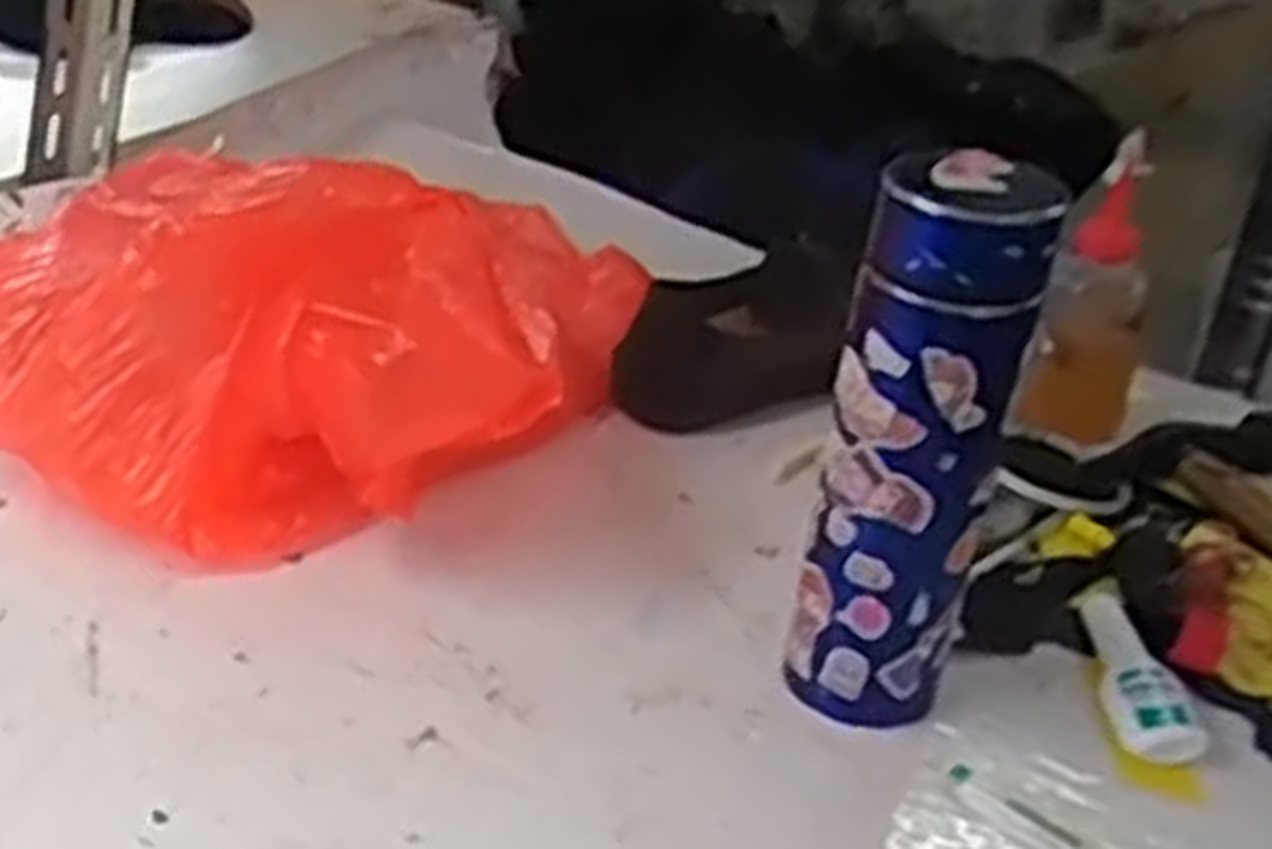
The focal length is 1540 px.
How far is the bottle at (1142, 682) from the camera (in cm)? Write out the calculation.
Edges: (1092, 585), (1184, 767)
Physical size: about 8.7 cm
Size in pixels = sqrt((1184 - 1092)^2 + (767 - 585)^2) = 204 px
Distance = focal length * physical size / size in pixels = 1540 * 8.7 / 204 = 65.7 cm
